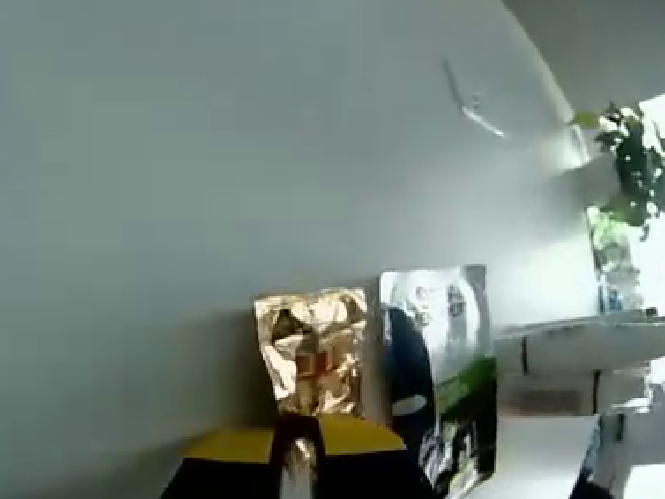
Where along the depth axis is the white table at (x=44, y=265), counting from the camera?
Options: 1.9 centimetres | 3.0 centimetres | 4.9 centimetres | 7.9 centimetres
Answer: 7.9 centimetres
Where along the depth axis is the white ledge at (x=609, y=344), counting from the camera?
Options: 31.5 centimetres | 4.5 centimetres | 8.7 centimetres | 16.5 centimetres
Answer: 16.5 centimetres
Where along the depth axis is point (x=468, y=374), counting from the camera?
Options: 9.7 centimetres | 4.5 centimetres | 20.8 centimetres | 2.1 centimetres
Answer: 20.8 centimetres
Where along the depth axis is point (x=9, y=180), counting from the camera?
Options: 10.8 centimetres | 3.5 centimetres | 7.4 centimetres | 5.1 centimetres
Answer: 7.4 centimetres
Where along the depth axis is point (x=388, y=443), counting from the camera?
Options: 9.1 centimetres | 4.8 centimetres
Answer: 9.1 centimetres
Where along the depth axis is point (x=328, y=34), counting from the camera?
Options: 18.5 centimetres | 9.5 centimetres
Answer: 18.5 centimetres
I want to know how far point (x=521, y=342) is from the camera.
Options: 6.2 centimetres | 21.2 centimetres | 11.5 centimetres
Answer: 21.2 centimetres
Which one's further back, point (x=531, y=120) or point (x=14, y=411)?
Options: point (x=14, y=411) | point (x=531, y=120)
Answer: point (x=531, y=120)
